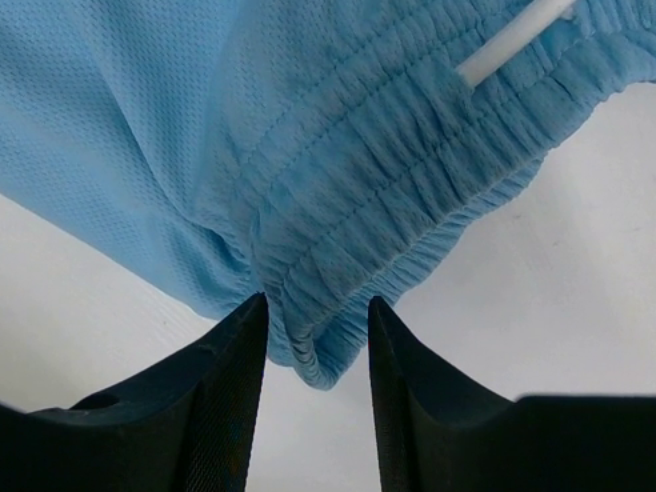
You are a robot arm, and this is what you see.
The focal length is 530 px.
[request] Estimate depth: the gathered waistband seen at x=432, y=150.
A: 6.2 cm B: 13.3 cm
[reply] B
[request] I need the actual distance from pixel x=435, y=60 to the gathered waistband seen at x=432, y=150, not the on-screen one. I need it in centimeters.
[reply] 2.2 cm
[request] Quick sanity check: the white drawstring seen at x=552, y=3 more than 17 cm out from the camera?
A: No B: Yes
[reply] A
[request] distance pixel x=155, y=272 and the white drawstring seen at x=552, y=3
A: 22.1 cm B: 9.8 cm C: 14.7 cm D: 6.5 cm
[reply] C
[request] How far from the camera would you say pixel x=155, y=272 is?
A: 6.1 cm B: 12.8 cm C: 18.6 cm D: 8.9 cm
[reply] C
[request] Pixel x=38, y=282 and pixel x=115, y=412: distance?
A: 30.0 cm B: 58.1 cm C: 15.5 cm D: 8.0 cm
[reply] C
